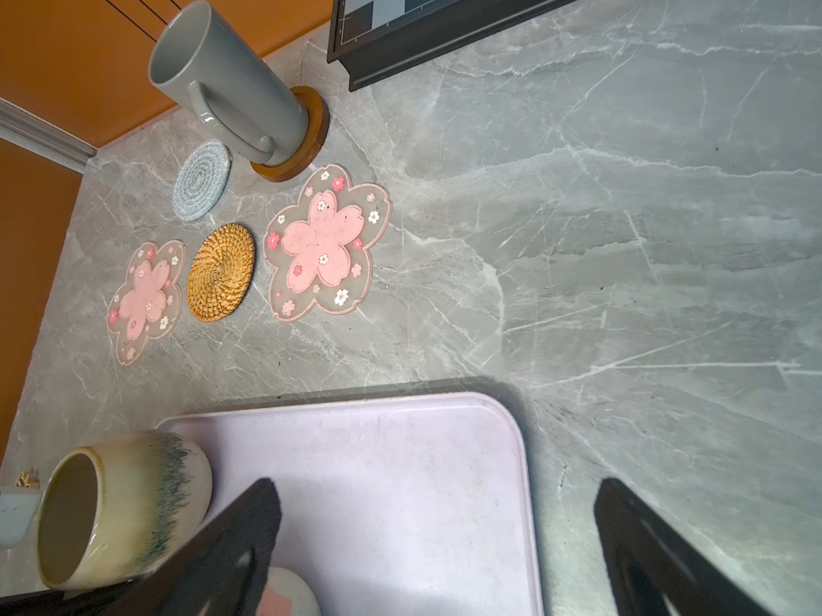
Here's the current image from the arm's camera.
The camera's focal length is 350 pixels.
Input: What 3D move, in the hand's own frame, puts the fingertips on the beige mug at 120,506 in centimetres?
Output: 22.1 left, 13.9 down, 9.0 forward
